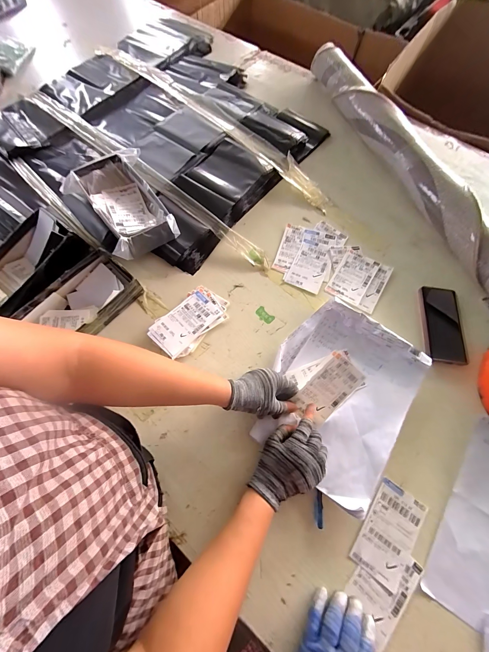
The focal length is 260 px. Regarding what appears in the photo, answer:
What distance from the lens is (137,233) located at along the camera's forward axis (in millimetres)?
495

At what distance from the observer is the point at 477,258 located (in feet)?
1.680

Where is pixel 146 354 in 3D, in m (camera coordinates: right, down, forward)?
(-0.131, 0.038, 0.341)

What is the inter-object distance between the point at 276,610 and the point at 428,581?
0.223 meters

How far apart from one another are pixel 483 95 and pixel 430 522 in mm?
1727

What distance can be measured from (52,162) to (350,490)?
0.945m

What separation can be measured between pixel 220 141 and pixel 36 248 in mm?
499

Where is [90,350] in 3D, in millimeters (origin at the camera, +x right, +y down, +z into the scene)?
(-177, 29, 294)

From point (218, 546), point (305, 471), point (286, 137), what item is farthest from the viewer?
point (286, 137)

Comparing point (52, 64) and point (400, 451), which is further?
point (52, 64)

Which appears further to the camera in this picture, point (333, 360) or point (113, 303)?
point (113, 303)

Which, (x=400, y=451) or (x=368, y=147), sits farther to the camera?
(x=368, y=147)

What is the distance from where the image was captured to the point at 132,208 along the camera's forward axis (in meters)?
0.547

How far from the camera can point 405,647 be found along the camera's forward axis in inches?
13.55

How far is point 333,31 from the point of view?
0.953 m

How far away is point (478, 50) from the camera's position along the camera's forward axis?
1043mm

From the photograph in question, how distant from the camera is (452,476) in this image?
41.7 centimetres

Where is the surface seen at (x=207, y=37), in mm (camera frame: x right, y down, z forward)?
(-119, -931, 826)

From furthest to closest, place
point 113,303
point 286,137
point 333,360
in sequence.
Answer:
point 286,137 > point 113,303 > point 333,360

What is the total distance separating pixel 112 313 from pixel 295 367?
36.4 centimetres

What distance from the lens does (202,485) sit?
41.8cm

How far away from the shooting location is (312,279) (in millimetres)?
552

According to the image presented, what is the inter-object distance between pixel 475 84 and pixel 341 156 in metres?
1.137
